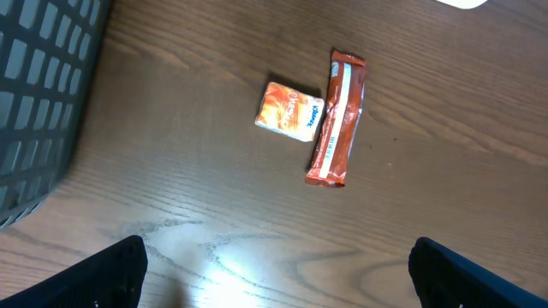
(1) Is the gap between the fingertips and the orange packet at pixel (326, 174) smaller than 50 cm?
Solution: Yes
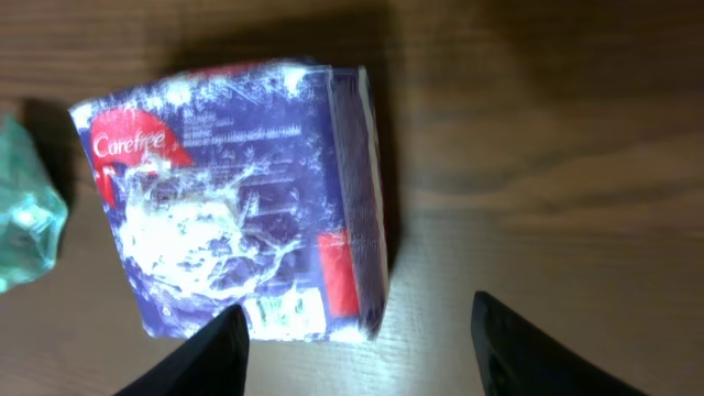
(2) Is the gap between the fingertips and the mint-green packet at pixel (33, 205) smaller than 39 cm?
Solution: Yes
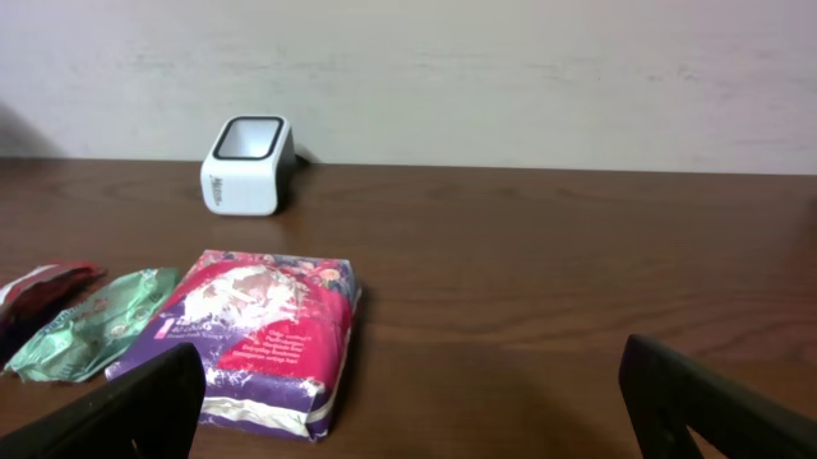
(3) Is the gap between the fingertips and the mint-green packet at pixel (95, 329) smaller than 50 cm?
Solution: Yes
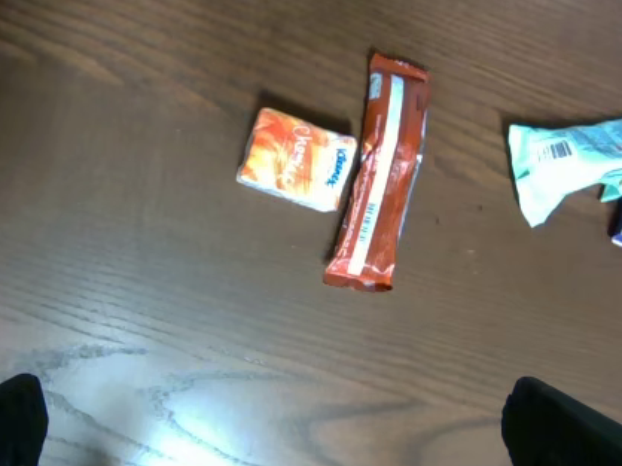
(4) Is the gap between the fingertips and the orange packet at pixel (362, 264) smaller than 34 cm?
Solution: Yes
